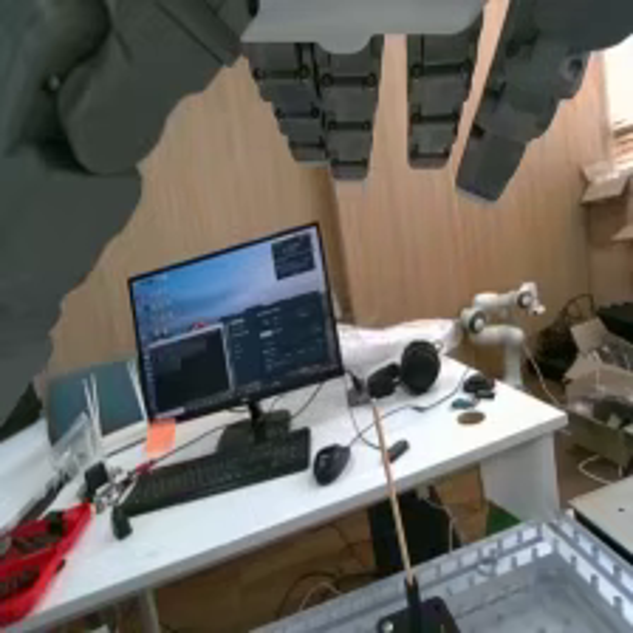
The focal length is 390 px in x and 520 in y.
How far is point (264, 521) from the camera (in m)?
0.708
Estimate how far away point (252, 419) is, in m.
1.114
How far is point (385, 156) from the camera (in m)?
2.604
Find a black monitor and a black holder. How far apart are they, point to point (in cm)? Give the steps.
Black monitor: pixel (247, 323), depth ≈ 104.9 cm
Black holder: pixel (430, 611), depth ≈ 37.0 cm
Difference in the image plane ≈ 36.3 cm
Depth difference = 104.9 − 37.0 = 67.9 cm
Distance = √(difference in the image plane² + depth difference²) = √(36.3² + 67.9²) = 77.0 cm
